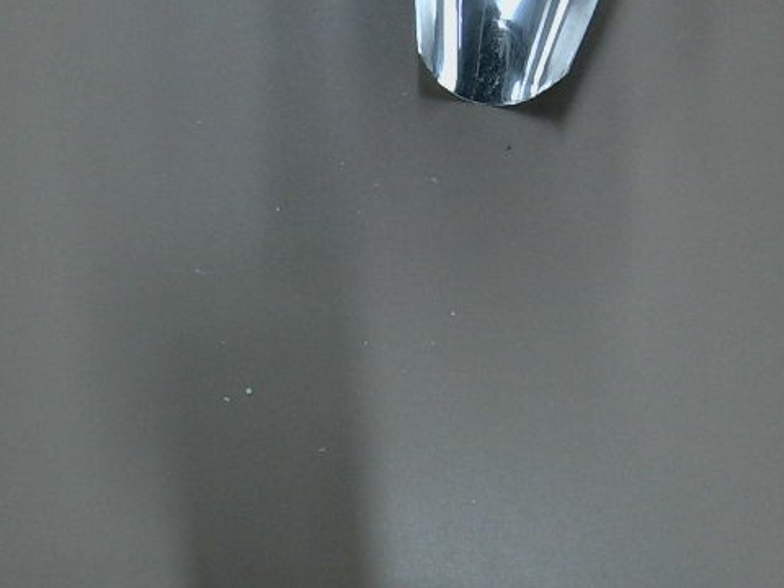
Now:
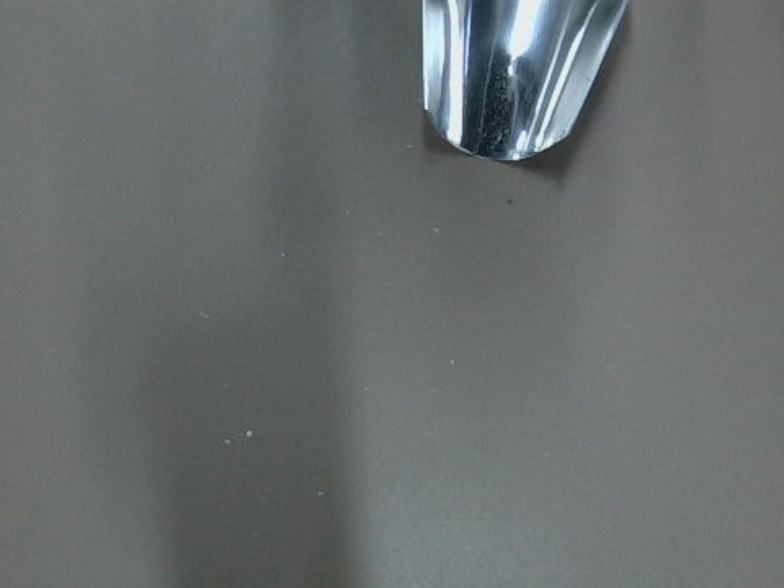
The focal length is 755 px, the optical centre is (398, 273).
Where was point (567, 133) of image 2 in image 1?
[566, 73]
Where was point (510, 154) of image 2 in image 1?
[506, 102]
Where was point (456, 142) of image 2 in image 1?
[452, 89]
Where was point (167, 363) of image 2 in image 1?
[163, 322]
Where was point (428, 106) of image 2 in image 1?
[422, 52]
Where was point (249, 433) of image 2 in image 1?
[248, 390]
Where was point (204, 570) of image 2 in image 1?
[207, 530]
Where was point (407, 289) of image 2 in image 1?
[405, 241]
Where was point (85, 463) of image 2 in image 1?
[84, 424]
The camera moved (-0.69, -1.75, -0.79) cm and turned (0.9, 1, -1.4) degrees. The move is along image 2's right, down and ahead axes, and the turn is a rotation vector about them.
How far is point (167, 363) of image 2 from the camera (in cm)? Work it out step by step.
In image 1: (163, 322)
Lens distortion: small
With the camera's turn undone = (163, 322) rotated by (-0.9, -1, 1.4) degrees = (147, 328)
Disparity in y = 328 − 363 = -35 px
Pixels from centre = 328 − 273 = 55 px
Depth = (focal length × move down − pixels from centre × move ahead) / disparity = (755 × (-1.75) − 55 × (-0.79)) / (-35) = (-1321.25 − (-43.45)) / (-35) = -1277.8 / (-35) = 36.5 cm
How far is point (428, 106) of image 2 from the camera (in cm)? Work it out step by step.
In image 1: (422, 52)
Lens distortion: small
With the camera's turn undone = (422, 52) rotated by (-0.9, -1, 1.4) degrees = (414, 65)
Disparity in y = 65 − 106 = -41 px
Pixels from centre = 65 − 273 = -208 px
Depth = (focal length × move down − pixels from centre × move ahead) / disparity = (755 × (-1.75) − (-208) × (-0.79)) / (-41) = (-1321.25 − 164.32) / (-41) = -1485.57 / (-41) = 36.2 cm
